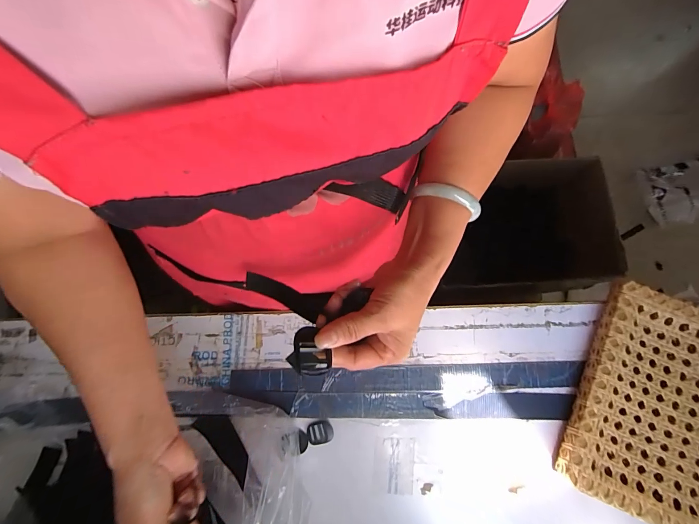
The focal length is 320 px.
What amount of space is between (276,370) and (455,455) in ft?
0.978

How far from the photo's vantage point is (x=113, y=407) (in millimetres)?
290

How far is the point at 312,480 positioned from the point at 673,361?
0.572 meters

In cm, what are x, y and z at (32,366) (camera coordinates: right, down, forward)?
(-49.9, 16.5, 50.9)

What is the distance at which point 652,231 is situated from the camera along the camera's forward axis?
4.347 feet

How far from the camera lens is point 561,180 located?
98.5 centimetres

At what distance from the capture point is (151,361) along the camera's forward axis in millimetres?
322

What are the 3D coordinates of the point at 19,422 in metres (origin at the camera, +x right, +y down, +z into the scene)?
(-0.453, 0.220, 0.444)

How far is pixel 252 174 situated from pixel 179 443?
0.289m

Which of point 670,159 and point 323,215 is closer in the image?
point 323,215

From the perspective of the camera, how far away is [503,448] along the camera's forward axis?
0.487 metres

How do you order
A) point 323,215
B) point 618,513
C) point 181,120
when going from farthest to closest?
point 618,513, point 323,215, point 181,120

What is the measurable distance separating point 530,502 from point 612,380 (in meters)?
0.215

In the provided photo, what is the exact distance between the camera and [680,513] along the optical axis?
1.453 ft

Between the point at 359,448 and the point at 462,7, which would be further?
the point at 359,448

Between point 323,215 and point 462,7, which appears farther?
point 323,215

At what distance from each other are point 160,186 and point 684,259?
5.819 ft

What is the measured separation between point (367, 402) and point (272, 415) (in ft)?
0.472

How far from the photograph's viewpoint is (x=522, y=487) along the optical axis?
47.6 cm

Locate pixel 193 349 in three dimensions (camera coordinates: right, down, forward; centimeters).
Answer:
(-25.0, 14.0, 51.8)

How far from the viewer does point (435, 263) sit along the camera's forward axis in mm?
286

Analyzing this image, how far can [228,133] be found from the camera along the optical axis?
16.6 centimetres

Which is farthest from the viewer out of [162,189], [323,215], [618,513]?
[618,513]
